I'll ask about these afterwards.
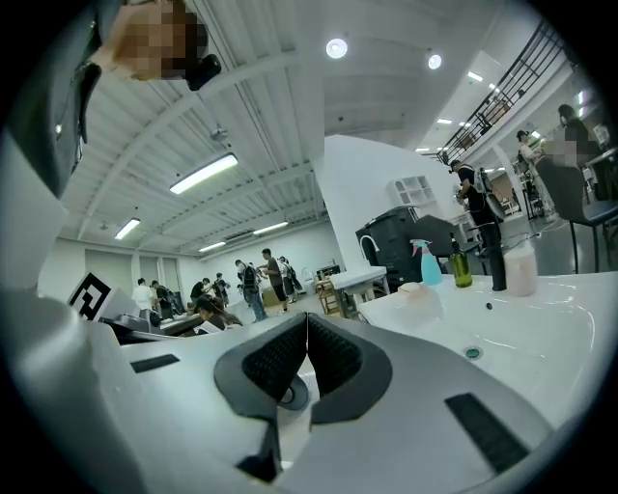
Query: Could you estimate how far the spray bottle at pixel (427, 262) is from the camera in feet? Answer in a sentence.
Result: The spray bottle at pixel (427, 262) appears at a camera distance of 1.7 ft.
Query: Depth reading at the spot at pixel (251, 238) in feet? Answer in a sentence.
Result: Measured from the camera, the spot at pixel (251, 238) is 15.4 ft away.
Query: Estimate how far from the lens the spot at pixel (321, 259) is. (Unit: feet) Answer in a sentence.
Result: Relative to the camera, the spot at pixel (321, 259) sits at a depth of 15.7 ft.
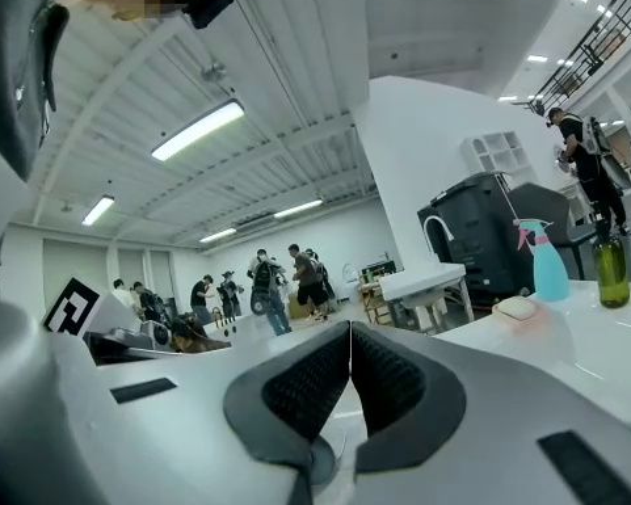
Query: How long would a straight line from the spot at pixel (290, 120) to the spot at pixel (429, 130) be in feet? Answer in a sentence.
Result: The Euclidean distance from the spot at pixel (290, 120) to the spot at pixel (429, 130) measures 6.3 ft.
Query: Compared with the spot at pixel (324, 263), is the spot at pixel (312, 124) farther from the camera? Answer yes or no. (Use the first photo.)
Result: no
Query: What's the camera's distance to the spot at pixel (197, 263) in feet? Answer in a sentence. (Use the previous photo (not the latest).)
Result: The distance between the lens and the spot at pixel (197, 263) is 15.1 ft.
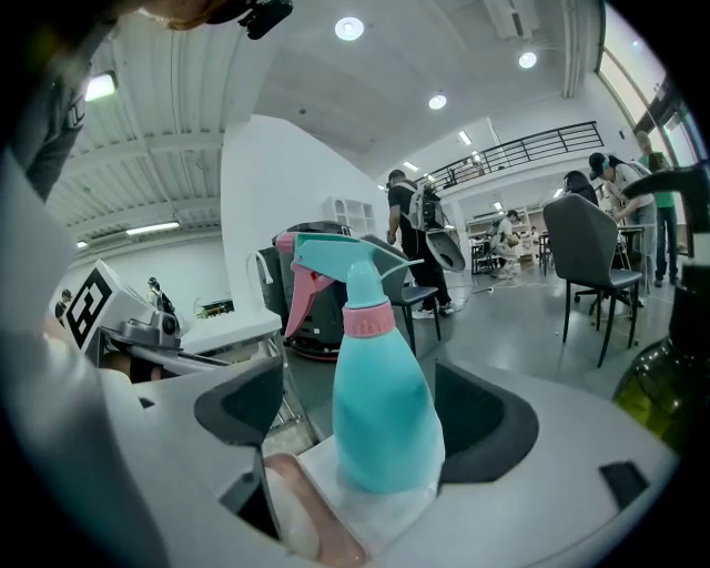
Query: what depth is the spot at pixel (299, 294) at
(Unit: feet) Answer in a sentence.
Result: The depth of the spot at pixel (299, 294) is 0.3 ft.
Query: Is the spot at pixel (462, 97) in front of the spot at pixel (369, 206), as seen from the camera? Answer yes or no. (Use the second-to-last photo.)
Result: yes
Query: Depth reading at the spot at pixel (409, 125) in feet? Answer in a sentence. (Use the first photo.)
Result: The spot at pixel (409, 125) has a depth from the camera of 15.5 ft.
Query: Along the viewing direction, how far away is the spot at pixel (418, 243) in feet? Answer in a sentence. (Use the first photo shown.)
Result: The camera is separated from the spot at pixel (418, 243) by 1.8 ft.
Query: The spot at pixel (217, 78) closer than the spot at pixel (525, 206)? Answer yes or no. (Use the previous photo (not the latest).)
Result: no
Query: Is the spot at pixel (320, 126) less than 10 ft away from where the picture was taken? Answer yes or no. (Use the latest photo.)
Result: no
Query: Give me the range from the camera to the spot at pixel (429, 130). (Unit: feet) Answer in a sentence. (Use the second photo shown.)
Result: The range from the camera to the spot at pixel (429, 130) is 7.1 ft.
